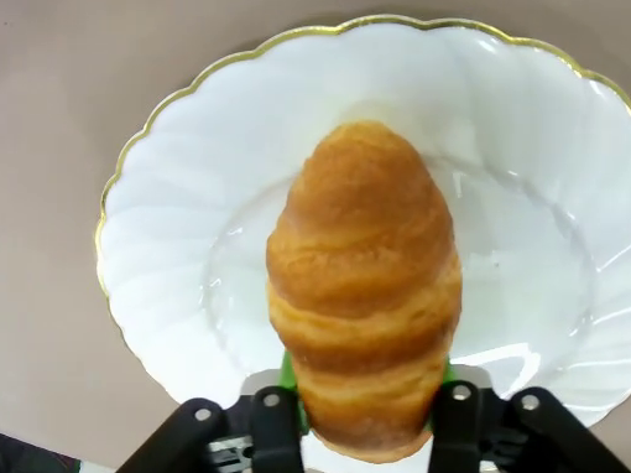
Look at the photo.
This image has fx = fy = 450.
Question: For my lab report, what is the width of the golden-brown croissant at (364, 275)? Round it.
Answer: 2 inches

Question: Find the distance between the golden-brown croissant at (364, 275) and the camera.
Options: 1 inch | 2 inches | 4 inches | 8 inches
Answer: 4 inches

